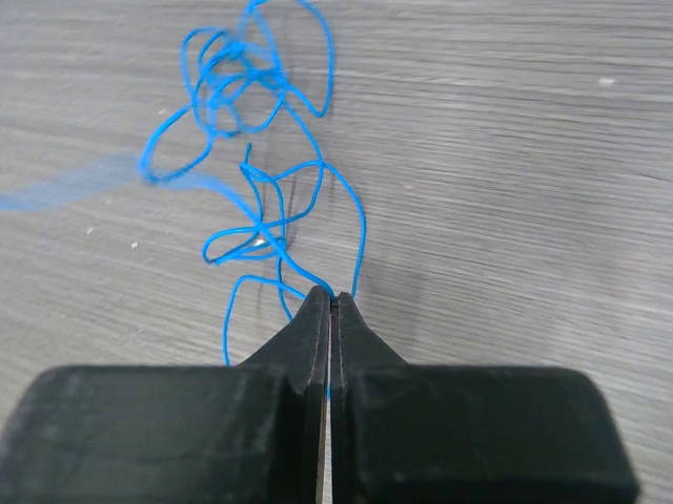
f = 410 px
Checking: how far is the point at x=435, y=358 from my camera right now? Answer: About 7.5 in from the camera.
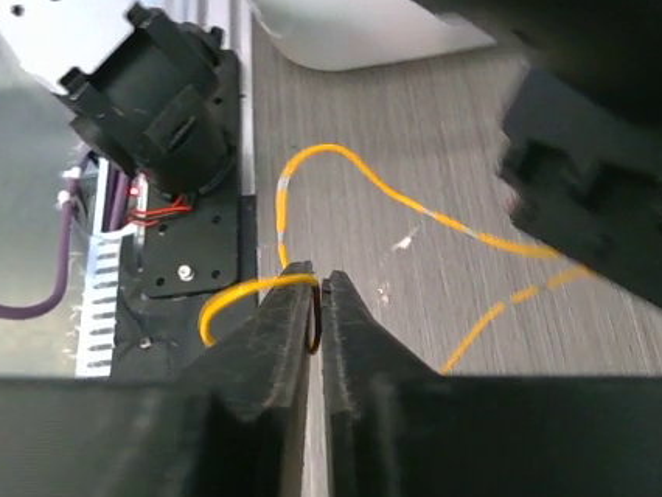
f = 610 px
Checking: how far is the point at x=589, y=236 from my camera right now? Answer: About 3.7 in from the camera.
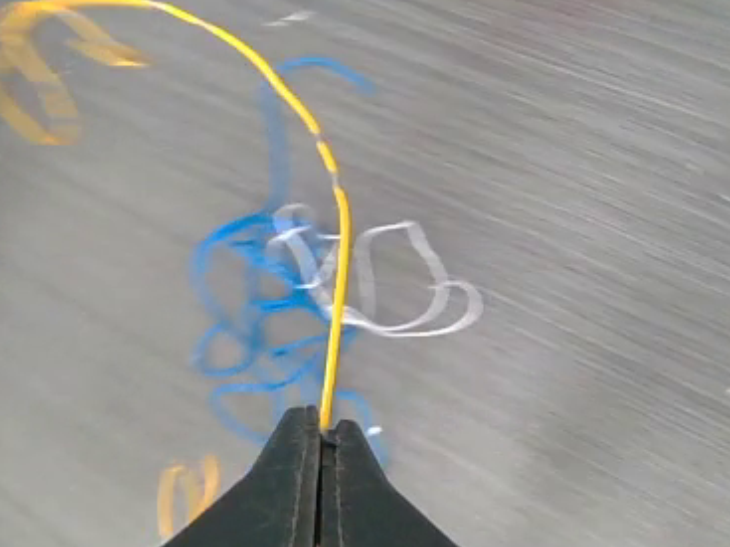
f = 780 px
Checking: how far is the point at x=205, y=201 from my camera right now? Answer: About 18.0 in from the camera.
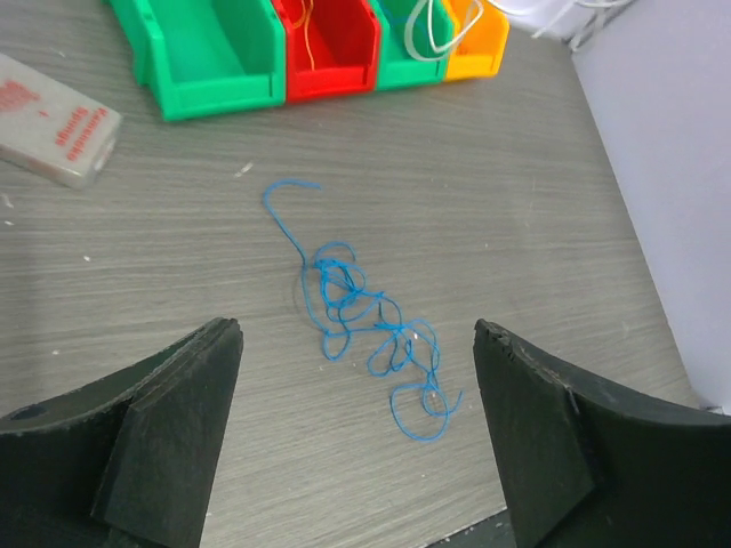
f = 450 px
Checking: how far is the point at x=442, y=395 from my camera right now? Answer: About 18.2 in from the camera.
